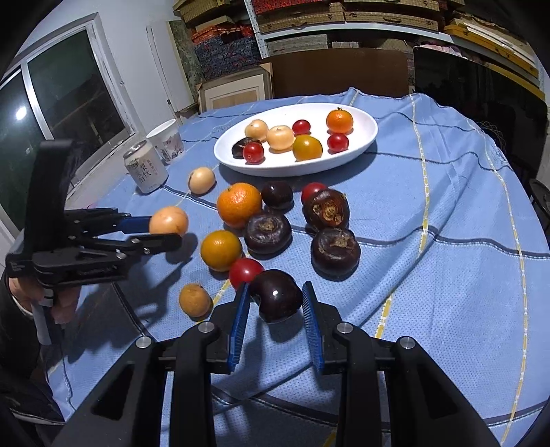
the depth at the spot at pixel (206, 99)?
About 1.316 metres
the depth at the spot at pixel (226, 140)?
About 0.334 metres
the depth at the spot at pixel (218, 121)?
About 0.543 metres
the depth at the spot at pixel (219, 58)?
About 1.149 metres
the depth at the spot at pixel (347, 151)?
About 0.213 metres
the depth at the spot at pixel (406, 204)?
About 0.192 metres
